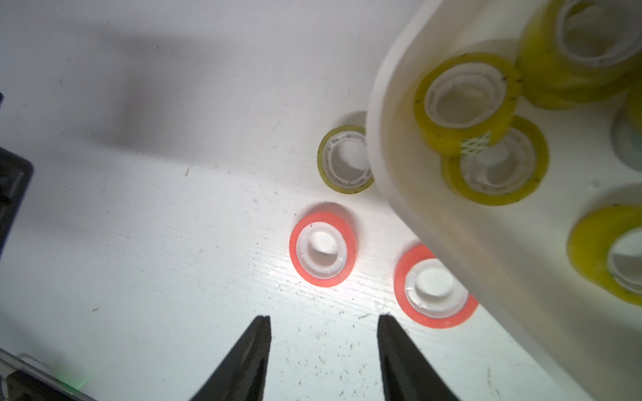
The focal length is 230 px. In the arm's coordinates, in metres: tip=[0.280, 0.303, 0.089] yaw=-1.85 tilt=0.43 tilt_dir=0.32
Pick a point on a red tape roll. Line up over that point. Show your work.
Red tape roll: at (317, 218)
Where the gripper would land: (348, 259)
Error right in the picture ≈ -0.024 m
Error up in the picture ≈ 0.028 m
Picture right, in the arm's axes = (cos(yaw), sin(yaw)) = (cos(-1.85), sin(-1.85)) = (-0.276, -0.961)
Picture up, in the arm's axes = (-sin(yaw), cos(yaw)) = (0.961, -0.276)
Move = error right × picture right + error up × picture up = -0.024 × (-0.276, -0.961) + 0.028 × (0.961, -0.276) = (0.034, 0.015) m
Goal = tip + move = (0.280, 0.303) + (0.034, 0.015) = (0.314, 0.318) m
Distance to move = √(0.034² + 0.015²) = 0.037 m
Already lined up (within 0.02 m)? 0.037 ≥ 0.02, so no
